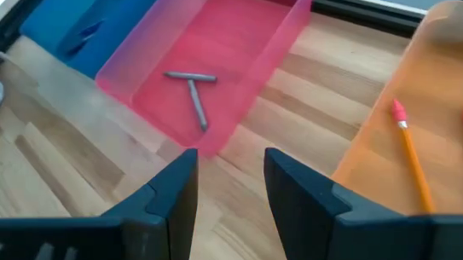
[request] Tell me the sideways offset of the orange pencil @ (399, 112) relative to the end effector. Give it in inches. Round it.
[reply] Right 7 inches.
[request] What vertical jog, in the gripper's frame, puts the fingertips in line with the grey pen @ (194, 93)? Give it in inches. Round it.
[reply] It's 2 inches down in the gripper's frame.
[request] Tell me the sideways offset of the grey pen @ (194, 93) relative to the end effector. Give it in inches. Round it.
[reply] Left 1 inch.
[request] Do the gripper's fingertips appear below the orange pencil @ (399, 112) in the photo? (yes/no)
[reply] Yes.
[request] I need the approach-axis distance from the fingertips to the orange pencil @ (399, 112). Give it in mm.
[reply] ~164 millimetres.
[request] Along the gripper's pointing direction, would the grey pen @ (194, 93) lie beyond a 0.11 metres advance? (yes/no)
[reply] Yes.
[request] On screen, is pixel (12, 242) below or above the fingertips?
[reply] Pixel (12, 242) appears below the fingertips in the image.
